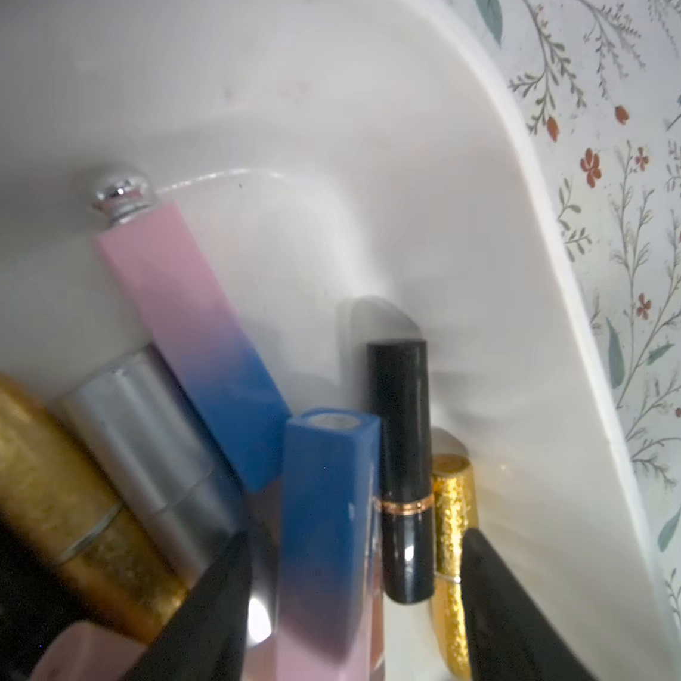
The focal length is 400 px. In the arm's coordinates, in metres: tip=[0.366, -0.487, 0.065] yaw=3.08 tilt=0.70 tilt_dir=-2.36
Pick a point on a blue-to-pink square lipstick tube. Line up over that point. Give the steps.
Blue-to-pink square lipstick tube: pixel (325, 498)
Where the gripper would land: (352, 550)
Gap right in the picture ≈ -0.010 m
Gap up in the picture ≈ 0.014 m
Picture right, in the arm's axes = (cos(yaw), sin(yaw)) = (cos(3.08), sin(3.08)) = (-0.998, 0.062)
Picture up, in the arm's axes = (-sin(yaw), cos(yaw)) = (-0.062, -0.998)
Move = gap right * picture right + gap up * picture up = -0.010 * (-0.998, 0.062) + 0.014 * (-0.062, -0.998) = (0.009, -0.015) m
Goal = tip + move = (0.366, -0.487) + (0.009, -0.015) = (0.375, -0.502) m
Distance to move = sqrt(0.009^2 + (-0.015)^2) = 0.017 m
Already lined up (within 0.02 m)? 0.017 < 0.02, so yes
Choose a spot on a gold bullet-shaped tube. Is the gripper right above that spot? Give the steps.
Gold bullet-shaped tube: pixel (28, 461)
Where the gripper would land: (352, 550)
Gap right in the picture ≈ -0.065 m
Gap up in the picture ≈ 0.023 m
Picture right, in the arm's axes = (cos(yaw), sin(yaw)) = (cos(3.08), sin(3.08)) = (-0.998, 0.062)
Picture up, in the arm's axes = (-sin(yaw), cos(yaw)) = (-0.062, -0.998)
Move = gap right * picture right + gap up * picture up = -0.065 * (-0.998, 0.062) + 0.023 * (-0.062, -0.998) = (0.063, -0.027) m
Goal = tip + move = (0.366, -0.487) + (0.063, -0.027) = (0.429, -0.514) m
Distance to move = sqrt(0.063^2 + (-0.027)^2) = 0.069 m
Lined up (within 0.02 m)? 0.069 >= 0.02, so no
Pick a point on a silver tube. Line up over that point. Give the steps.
Silver tube: pixel (152, 449)
Where the gripper would land: (352, 550)
Gap right in the picture ≈ -0.043 m
Gap up in the picture ≈ 0.023 m
Picture right, in the arm's axes = (cos(yaw), sin(yaw)) = (cos(3.08), sin(3.08)) = (-0.998, 0.062)
Picture up, in the arm's axes = (-sin(yaw), cos(yaw)) = (-0.062, -0.998)
Move = gap right * picture right + gap up * picture up = -0.043 * (-0.998, 0.062) + 0.023 * (-0.062, -0.998) = (0.041, -0.026) m
Goal = tip + move = (0.366, -0.487) + (0.041, -0.026) = (0.407, -0.513) m
Distance to move = sqrt(0.041^2 + (-0.026)^2) = 0.049 m
Already lined up (within 0.02 m)? 0.049 >= 0.02, so no
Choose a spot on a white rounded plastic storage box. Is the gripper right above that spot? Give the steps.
White rounded plastic storage box: pixel (548, 225)
Where the gripper would land: (352, 550)
Gap right in the picture ≈ 0.028 m
Gap up in the picture ≈ 0.068 m
Picture right, in the arm's axes = (cos(yaw), sin(yaw)) = (cos(3.08), sin(3.08)) = (-0.998, 0.062)
Picture up, in the arm's axes = (-sin(yaw), cos(yaw)) = (-0.062, -0.998)
Move = gap right * picture right + gap up * picture up = 0.028 * (-0.998, 0.062) + 0.068 * (-0.062, -0.998) = (-0.032, -0.066) m
Goal = tip + move = (0.366, -0.487) + (-0.032, -0.066) = (0.334, -0.553) m
Distance to move = sqrt((-0.032)^2 + (-0.066)^2) = 0.073 m
Lined up (within 0.02 m)? 0.073 >= 0.02, so no
